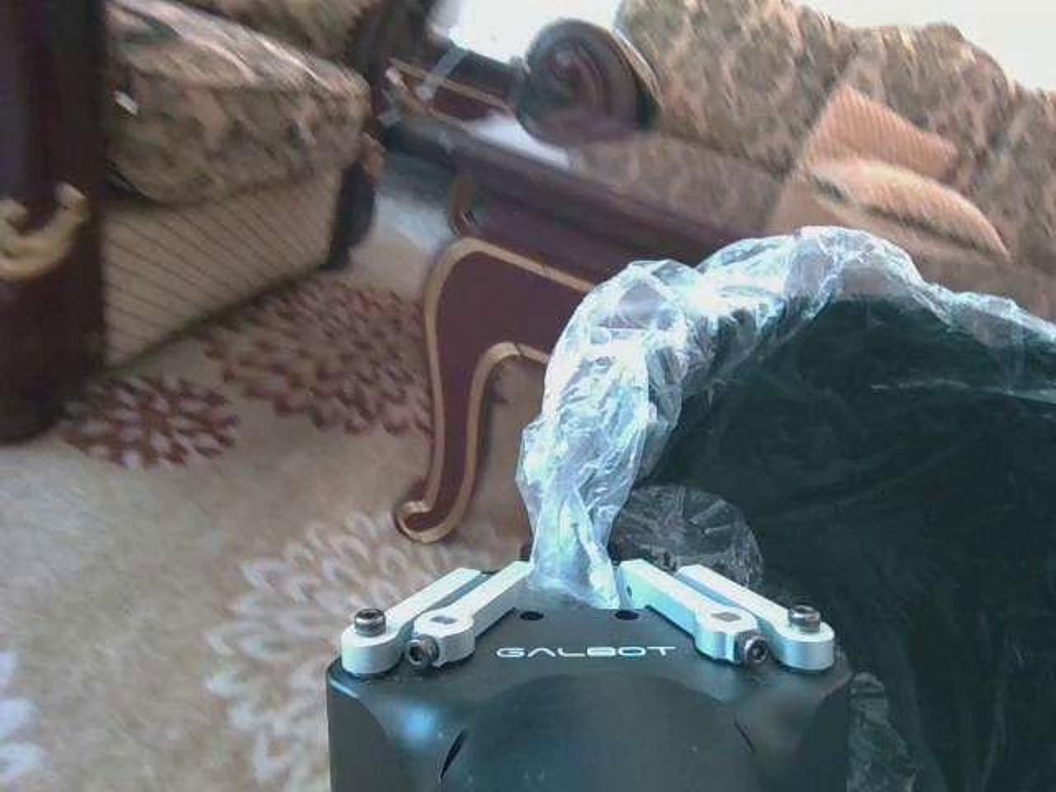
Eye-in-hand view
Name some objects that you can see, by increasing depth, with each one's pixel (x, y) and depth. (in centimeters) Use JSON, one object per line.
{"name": "dark wooden table", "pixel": [51, 93], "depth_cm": 63.8}
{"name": "dark wooden table", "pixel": [533, 233], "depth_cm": 64.7}
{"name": "brown patterned sofa", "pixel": [165, 165], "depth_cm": 79.0}
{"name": "striped beige pillow", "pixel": [885, 190], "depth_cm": 165.9}
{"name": "striped beige pillow", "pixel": [852, 124], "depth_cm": 203.7}
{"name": "brown patterned sofa", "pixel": [754, 117], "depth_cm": 213.5}

